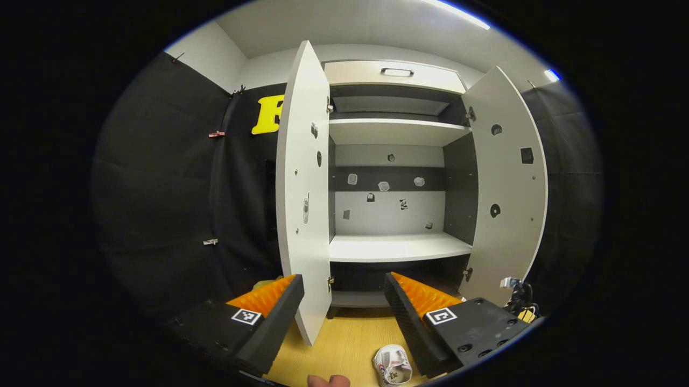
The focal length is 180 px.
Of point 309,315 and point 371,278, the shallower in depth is point 309,315.
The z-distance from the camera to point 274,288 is 0.11 meters.
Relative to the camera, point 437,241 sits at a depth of 0.56 meters.
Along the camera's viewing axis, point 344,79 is 0.44 meters out.
